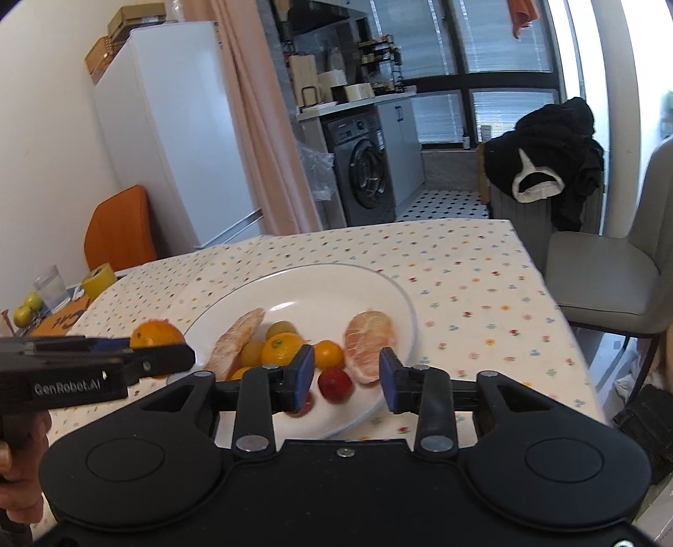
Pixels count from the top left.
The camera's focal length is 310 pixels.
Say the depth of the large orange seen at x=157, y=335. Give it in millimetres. 172
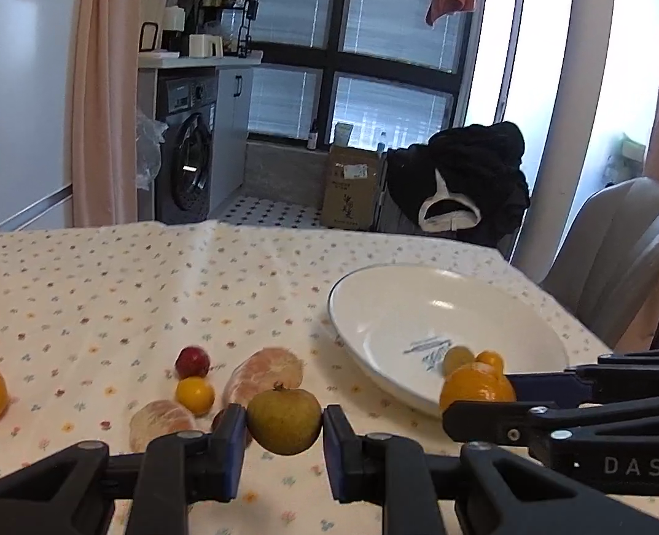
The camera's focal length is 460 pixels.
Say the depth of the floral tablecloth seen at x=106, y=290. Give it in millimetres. 385
